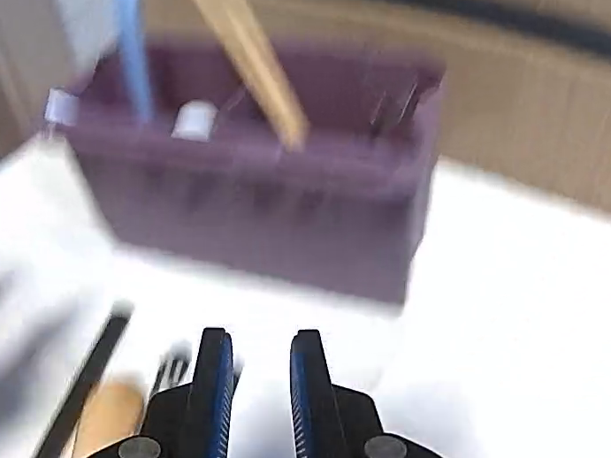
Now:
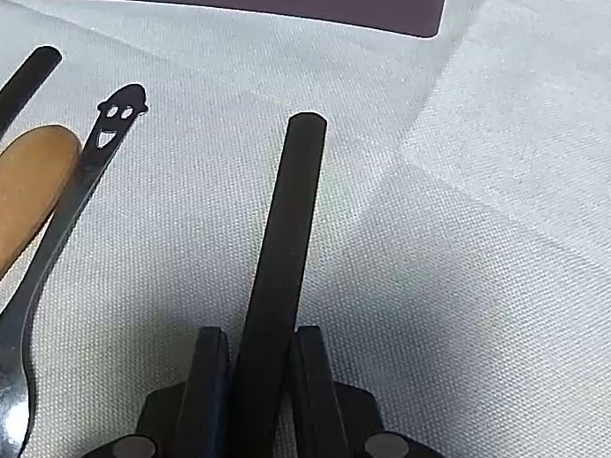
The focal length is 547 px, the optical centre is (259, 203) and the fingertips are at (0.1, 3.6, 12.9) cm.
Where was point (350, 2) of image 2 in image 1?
[340, 280]
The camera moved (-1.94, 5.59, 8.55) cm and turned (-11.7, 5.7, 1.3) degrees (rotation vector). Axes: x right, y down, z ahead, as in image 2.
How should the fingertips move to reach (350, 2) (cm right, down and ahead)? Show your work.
In image 1: (340, 280)
Lens distortion: too large to triangulate
Depth ≈ 18.7 cm
Right of the camera ≈ 3.3 cm
Down from the camera ≈ -7.3 cm
Offset = (right, down, depth) - fingertips = (3.3, -7.3, 18.7) - (0.1, 3.6, 12.9) = (3.2, -10.9, 5.8) cm
Would the fingertips close on that exact spot? no
